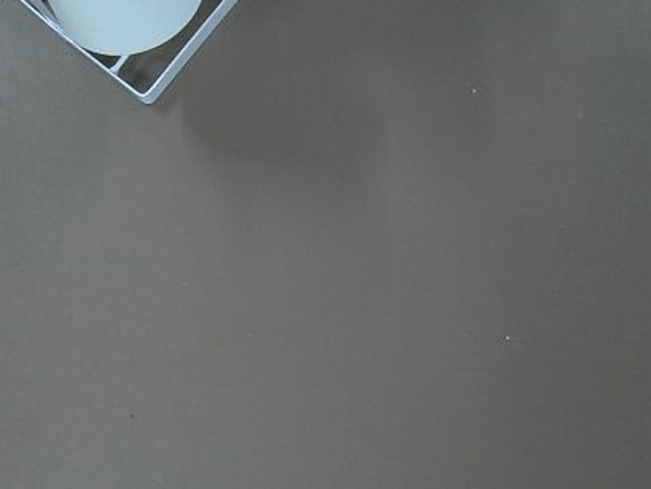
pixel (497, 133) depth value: 43.2 cm
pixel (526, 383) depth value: 41.4 cm
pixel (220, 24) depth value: 44.2 cm
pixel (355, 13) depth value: 44.2 cm
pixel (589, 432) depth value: 41.0 cm
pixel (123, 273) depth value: 42.3 cm
